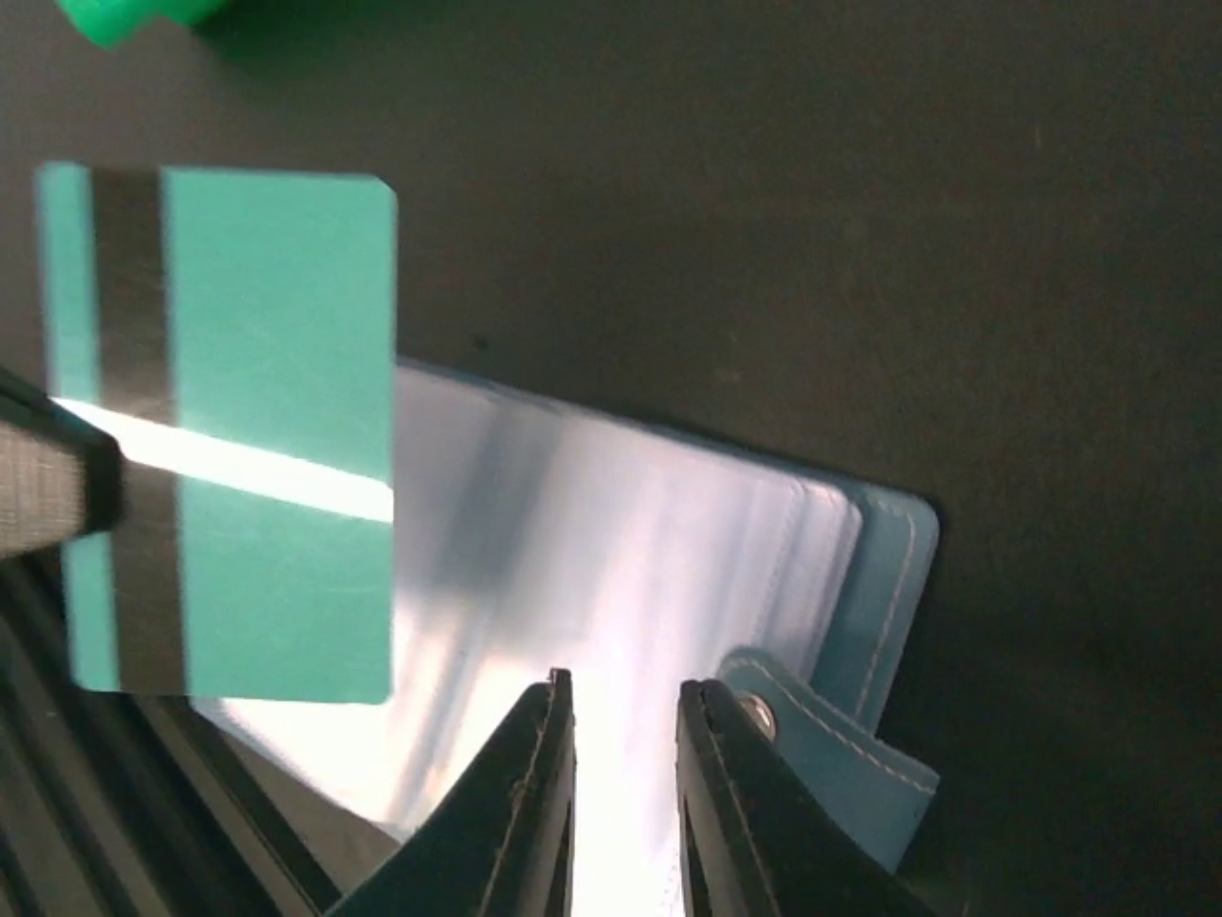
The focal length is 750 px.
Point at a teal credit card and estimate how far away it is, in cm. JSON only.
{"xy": [218, 304], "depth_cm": 11.3}
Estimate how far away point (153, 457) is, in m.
0.118
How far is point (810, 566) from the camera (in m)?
0.129
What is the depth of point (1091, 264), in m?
0.127
